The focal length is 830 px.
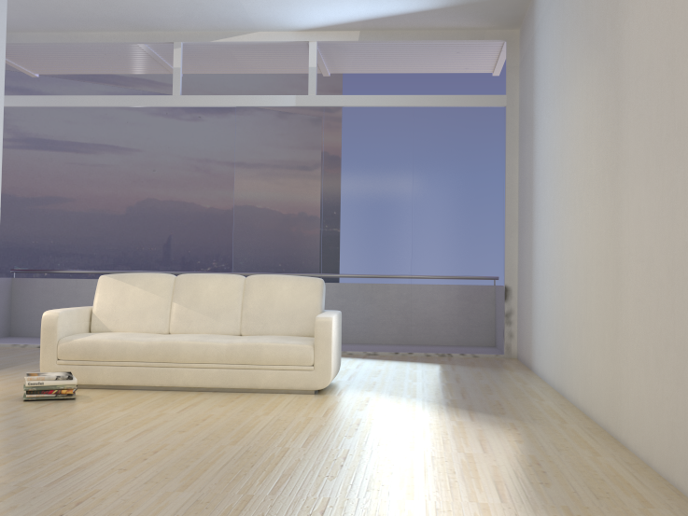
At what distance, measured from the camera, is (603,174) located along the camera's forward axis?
479 cm

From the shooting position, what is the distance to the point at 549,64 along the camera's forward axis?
6.85 m

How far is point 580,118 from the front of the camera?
5.50 m

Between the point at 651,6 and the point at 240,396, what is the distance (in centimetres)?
366

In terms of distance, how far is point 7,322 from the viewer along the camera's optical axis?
1052 centimetres

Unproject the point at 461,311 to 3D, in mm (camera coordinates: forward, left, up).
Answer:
(9008, -1282, -579)

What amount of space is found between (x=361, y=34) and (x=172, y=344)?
4.62 meters

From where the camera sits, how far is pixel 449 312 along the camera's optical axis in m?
9.02

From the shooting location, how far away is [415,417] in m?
5.04

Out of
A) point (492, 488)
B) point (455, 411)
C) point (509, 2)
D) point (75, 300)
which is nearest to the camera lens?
point (492, 488)

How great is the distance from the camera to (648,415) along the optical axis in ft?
12.5

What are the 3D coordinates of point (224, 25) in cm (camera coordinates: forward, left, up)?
(905, 131, 255)

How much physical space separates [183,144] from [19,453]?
11.2 metres

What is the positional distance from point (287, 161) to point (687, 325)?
642cm

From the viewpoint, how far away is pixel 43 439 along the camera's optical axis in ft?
13.9

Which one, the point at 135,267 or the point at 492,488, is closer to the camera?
the point at 492,488

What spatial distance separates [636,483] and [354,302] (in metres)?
5.78

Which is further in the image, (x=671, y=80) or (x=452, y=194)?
(x=452, y=194)

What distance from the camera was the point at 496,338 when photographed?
29.4 ft

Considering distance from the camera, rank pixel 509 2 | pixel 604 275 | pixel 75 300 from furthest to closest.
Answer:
pixel 75 300, pixel 509 2, pixel 604 275

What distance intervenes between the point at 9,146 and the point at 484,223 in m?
7.98

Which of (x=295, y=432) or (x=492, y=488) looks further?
(x=295, y=432)

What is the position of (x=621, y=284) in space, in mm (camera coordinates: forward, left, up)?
(4344, -1462, -138)
